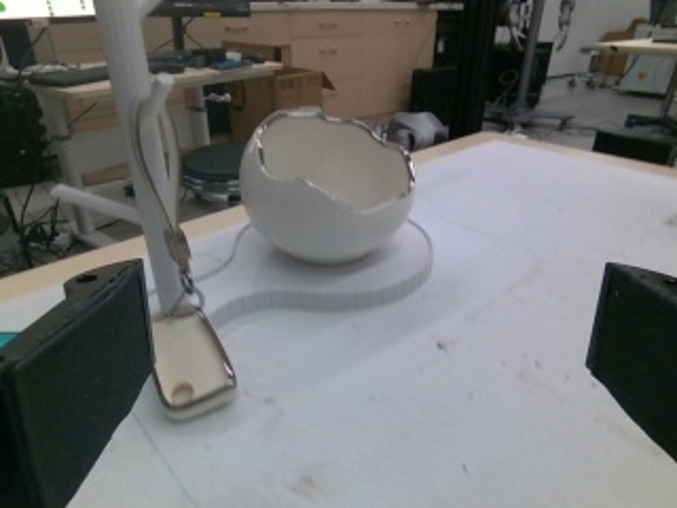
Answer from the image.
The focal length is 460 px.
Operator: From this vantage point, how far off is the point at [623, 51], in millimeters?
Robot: about 1802mm
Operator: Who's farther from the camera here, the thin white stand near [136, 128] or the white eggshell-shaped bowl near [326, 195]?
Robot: the white eggshell-shaped bowl
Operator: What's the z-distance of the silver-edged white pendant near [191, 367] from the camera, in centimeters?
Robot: about 26.6cm
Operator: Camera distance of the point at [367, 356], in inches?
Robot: about 11.3in
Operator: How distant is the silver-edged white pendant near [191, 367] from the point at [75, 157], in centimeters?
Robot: about 159.3cm
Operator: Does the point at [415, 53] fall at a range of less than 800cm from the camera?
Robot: yep
